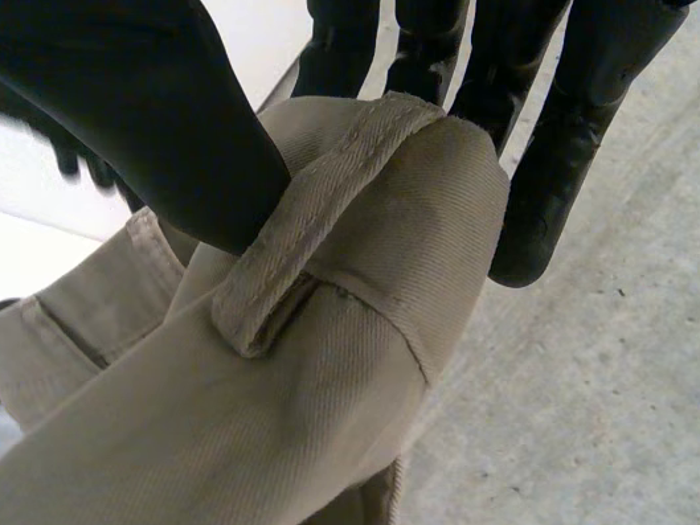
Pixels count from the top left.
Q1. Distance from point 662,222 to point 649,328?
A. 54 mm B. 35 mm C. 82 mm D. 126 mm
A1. D.

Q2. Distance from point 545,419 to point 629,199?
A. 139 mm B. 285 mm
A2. B.

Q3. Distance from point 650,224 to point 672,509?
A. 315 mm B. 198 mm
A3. A.

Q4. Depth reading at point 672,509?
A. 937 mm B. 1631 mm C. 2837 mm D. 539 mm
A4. D.

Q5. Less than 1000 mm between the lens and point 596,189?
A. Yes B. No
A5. A.

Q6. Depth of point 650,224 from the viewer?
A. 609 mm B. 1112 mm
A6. A.

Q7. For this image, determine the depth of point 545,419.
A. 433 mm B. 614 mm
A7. B.

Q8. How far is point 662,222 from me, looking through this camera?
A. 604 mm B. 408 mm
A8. A.

